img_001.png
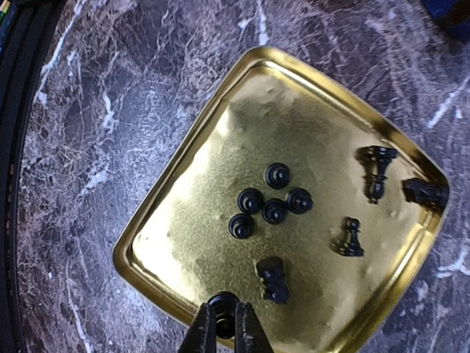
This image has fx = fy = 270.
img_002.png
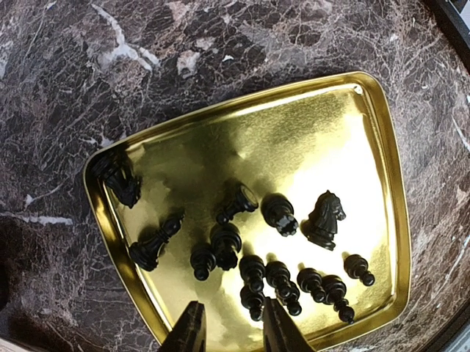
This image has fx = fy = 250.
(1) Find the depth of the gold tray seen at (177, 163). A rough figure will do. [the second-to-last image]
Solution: 16 centimeters
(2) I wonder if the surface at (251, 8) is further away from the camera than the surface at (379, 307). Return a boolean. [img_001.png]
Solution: True
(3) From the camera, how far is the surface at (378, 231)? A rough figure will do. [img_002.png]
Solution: 14 centimeters
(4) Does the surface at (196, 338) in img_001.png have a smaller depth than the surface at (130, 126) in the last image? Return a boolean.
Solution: True
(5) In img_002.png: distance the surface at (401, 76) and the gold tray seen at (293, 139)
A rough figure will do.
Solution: 9 centimeters
